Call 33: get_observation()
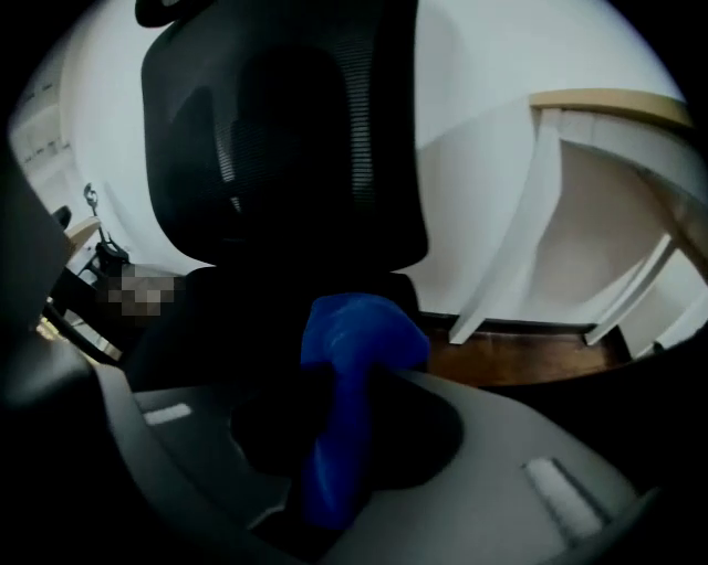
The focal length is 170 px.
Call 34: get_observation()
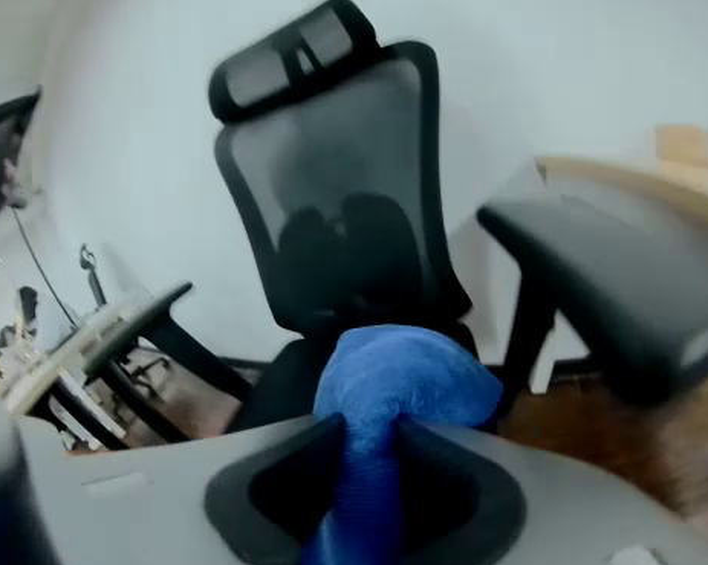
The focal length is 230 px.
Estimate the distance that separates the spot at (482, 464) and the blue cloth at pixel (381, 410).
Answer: around 0.051 metres
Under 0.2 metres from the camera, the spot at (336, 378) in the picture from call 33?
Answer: yes
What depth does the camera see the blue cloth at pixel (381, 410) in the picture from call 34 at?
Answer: around 0.093 metres
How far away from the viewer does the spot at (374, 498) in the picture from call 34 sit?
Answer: around 0.082 metres
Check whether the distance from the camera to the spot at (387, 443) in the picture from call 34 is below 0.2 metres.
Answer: yes
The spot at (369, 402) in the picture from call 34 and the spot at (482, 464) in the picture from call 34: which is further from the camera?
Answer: the spot at (369, 402) in the picture from call 34
